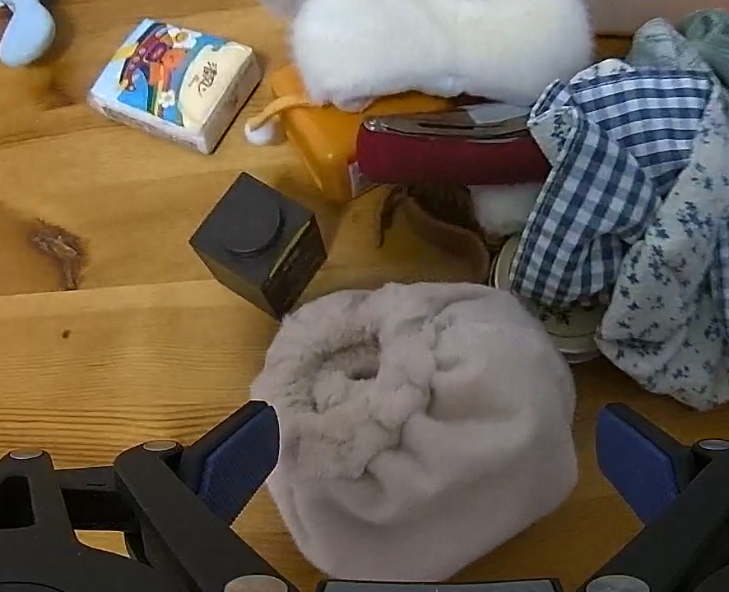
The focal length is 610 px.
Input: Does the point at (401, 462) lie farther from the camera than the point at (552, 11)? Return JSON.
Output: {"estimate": false}
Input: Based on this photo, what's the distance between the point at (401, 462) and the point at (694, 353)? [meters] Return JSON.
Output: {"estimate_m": 0.123}
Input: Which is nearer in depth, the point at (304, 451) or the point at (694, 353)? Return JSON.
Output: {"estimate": "point at (304, 451)"}
